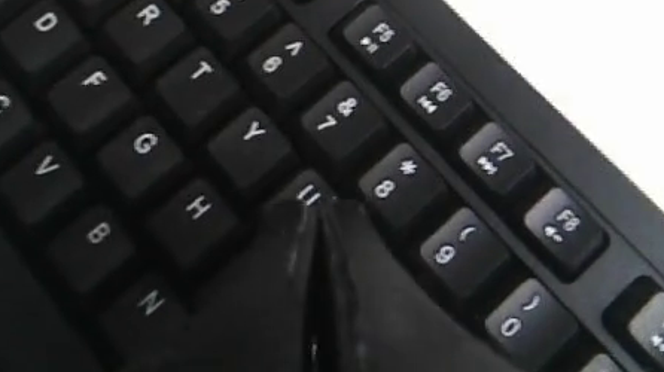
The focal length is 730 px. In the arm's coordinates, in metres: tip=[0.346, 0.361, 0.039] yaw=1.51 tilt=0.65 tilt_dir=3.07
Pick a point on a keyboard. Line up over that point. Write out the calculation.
Keyboard: at (121, 34)
Going straight down, the gripper lands at: (309, 297)
Error right in the image ≈ -0.044 m
Error up in the image ≈ 0.056 m
Image right, in the arm's axes = (cos(yaw), sin(yaw)) = (cos(1.51), sin(1.51)) = (0.061, 0.998)
Image up, in the arm's axes = (-sin(yaw), cos(yaw)) = (-0.998, 0.061)
Move = error right × image right + error up × image up = -0.044 × (0.061, 0.998) + 0.056 × (-0.998, 0.061) = (-0.059, -0.040) m
Goal = tip + move = (0.346, 0.361) + (-0.059, -0.040) = (0.287, 0.321) m
Length of the move = √((-0.059)² + (-0.040)²) = 0.071 m
Already lined up (within 0.02 m)? 0.071 ≥ 0.02, so no
